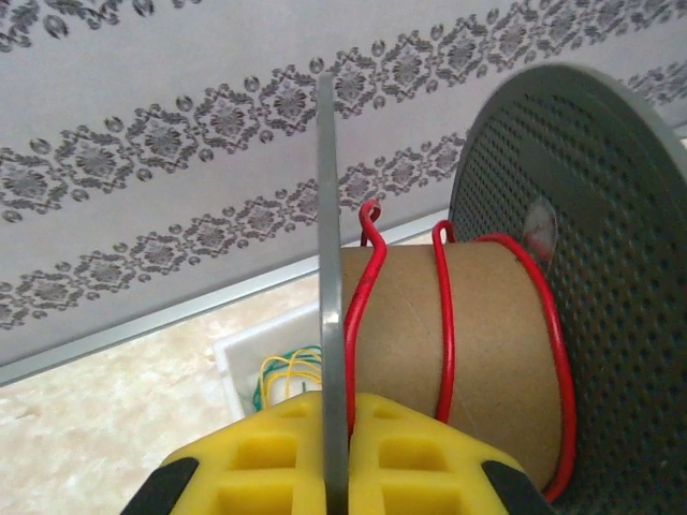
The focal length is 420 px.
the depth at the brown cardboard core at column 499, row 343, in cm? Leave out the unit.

11.1

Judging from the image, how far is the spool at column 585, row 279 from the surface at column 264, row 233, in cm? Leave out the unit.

43.4

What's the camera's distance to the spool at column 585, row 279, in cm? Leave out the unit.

10.0

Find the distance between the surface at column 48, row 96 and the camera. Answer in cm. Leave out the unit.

31.3

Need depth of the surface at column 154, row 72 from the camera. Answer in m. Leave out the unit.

0.329

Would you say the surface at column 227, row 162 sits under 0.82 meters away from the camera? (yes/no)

yes

